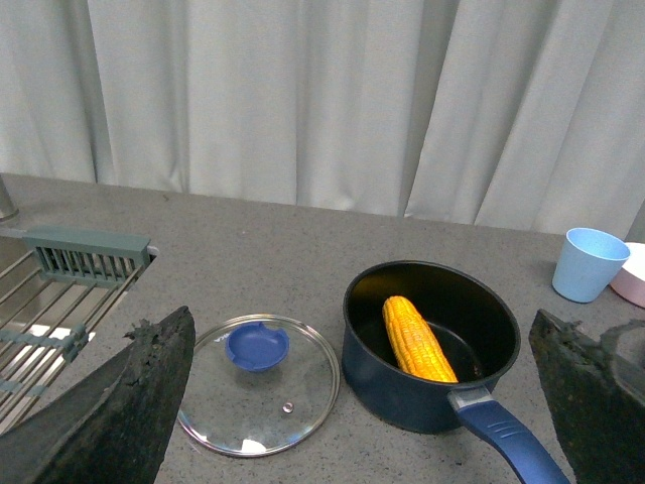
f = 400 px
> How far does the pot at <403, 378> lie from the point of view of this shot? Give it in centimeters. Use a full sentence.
The distance between the lens and the pot at <403, 378> is 33.3 centimeters.
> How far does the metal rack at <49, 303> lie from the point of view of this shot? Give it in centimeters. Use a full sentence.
The distance between the lens and the metal rack at <49, 303> is 58.9 centimeters.
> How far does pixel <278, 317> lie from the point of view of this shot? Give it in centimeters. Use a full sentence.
The distance between the lens and pixel <278, 317> is 49.0 centimeters.
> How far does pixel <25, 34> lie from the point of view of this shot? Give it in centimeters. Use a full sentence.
The distance between the lens and pixel <25, 34> is 62.0 centimeters.
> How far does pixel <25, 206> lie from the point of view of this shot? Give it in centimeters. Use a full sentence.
The distance between the lens and pixel <25, 206> is 69.2 centimeters.
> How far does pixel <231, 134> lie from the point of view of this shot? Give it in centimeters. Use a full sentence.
The distance between the lens and pixel <231, 134> is 67.7 centimeters.
